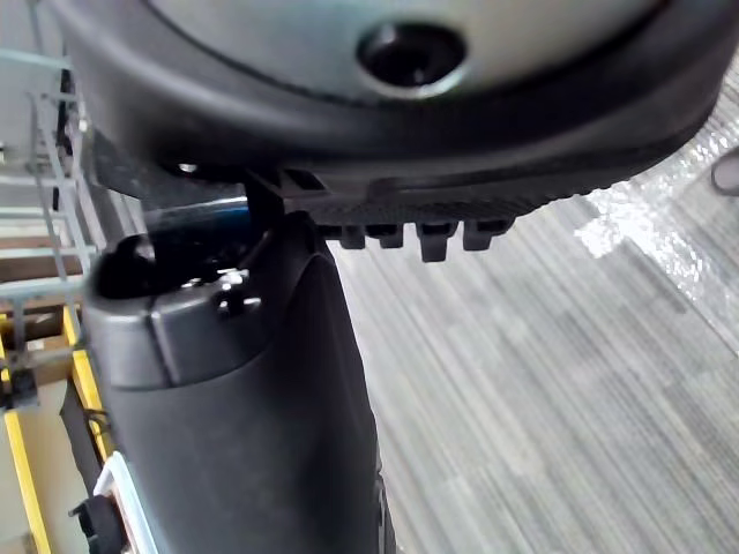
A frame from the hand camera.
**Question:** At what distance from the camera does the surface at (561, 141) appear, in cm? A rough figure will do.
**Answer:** 5 cm

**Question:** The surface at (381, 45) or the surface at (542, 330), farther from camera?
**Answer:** The surface at (542, 330)

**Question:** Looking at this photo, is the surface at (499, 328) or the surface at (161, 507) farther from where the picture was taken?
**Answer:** The surface at (499, 328)

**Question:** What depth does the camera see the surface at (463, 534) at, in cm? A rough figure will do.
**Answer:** 99 cm

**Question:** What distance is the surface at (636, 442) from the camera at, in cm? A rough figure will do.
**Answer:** 66 cm

